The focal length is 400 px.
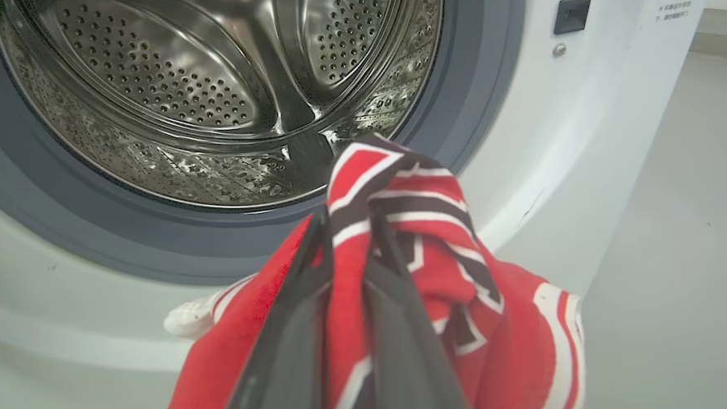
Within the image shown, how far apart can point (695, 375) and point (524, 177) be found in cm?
45.9

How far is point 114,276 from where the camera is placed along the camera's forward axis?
0.29m

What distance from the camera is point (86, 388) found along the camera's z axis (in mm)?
327

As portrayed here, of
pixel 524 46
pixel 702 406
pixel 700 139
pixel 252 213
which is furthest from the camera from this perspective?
pixel 700 139

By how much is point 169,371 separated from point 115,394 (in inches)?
2.10

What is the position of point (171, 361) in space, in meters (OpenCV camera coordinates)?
(-0.161, 0.132, 0.339)

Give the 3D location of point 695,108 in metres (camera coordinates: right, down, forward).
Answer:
(0.853, -0.247, 1.022)

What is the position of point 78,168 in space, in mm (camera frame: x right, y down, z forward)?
(-216, -27, 299)

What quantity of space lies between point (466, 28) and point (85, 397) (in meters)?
0.42

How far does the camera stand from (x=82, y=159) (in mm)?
308

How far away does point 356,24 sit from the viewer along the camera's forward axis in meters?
0.61

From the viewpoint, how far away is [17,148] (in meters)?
0.23

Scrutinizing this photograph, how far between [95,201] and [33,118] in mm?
70

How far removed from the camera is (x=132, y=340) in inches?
12.87

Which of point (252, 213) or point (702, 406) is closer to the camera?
point (252, 213)

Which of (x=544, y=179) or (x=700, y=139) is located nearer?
(x=544, y=179)

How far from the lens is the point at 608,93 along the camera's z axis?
28.7 centimetres

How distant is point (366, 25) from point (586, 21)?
409mm

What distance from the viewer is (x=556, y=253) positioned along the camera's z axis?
15.73 inches

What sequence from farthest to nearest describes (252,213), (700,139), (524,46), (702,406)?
1. (700,139)
2. (702,406)
3. (252,213)
4. (524,46)

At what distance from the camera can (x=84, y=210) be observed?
0.857 ft

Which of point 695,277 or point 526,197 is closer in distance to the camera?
point 526,197

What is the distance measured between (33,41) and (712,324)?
3.343ft
